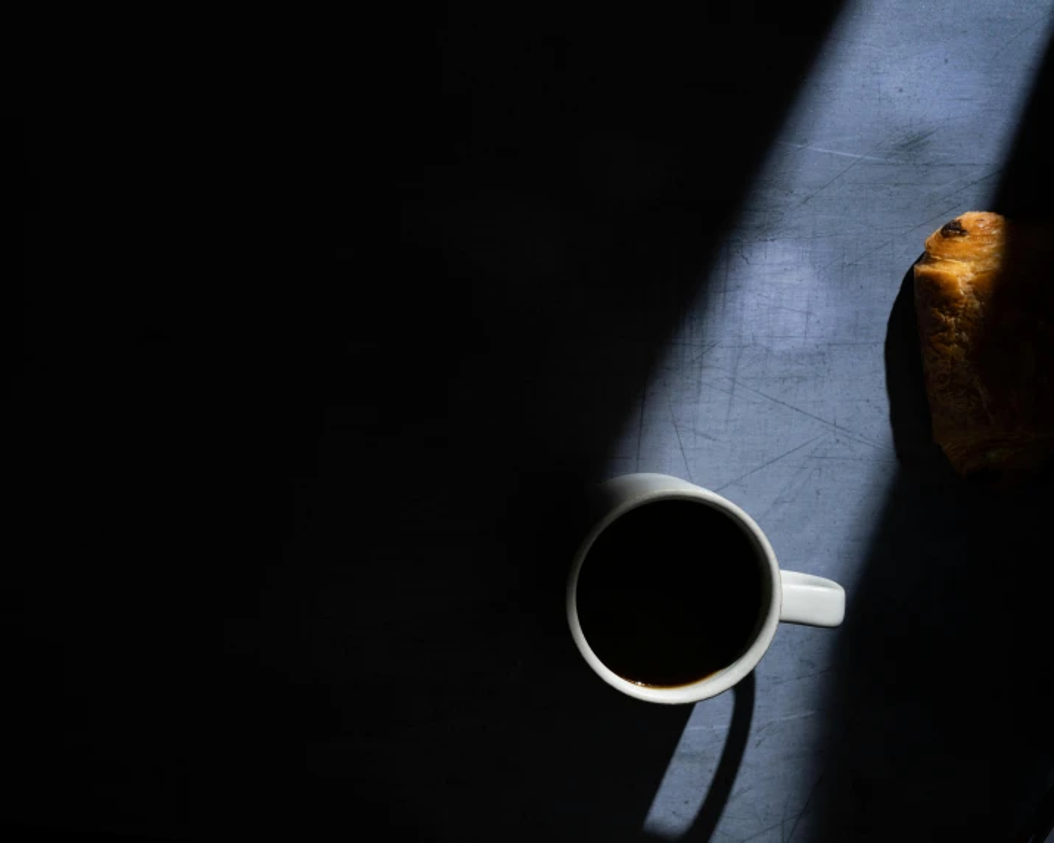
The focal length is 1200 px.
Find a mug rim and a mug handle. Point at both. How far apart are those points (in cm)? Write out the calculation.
Mug rim: pixel (720, 675), depth ≈ 47.5 cm
Mug handle: pixel (811, 600), depth ≈ 47.1 cm
Gap across the image ≈ 4.7 cm
Depth gap = 47.5 − 47.1 = 0.4 cm
Total distance = √(gap across the image² + depth gap²) = √(4.7² + 0.4²) = 4.7 cm
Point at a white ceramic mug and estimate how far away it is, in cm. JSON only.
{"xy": [774, 587], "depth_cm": 46.3}
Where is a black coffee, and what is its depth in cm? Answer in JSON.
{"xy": [671, 593], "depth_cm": 48.2}
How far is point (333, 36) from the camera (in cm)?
53.8
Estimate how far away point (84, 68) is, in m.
0.540
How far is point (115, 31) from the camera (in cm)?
53.9
